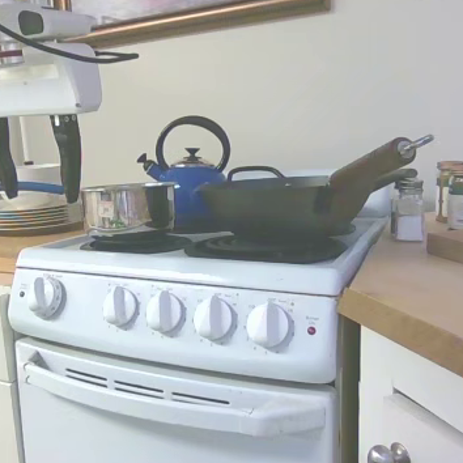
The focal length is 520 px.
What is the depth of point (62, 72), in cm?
53.7
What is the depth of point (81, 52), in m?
0.536
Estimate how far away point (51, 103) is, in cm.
55.5
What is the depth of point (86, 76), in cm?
53.8
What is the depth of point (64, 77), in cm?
53.7
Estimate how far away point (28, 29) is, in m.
0.527
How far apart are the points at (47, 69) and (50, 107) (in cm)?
3.9
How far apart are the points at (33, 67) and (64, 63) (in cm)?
5.4
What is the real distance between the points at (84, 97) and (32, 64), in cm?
7.8
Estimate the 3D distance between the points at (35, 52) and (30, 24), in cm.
2.9
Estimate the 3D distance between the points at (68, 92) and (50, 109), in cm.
3.4
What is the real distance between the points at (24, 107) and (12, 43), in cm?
6.8
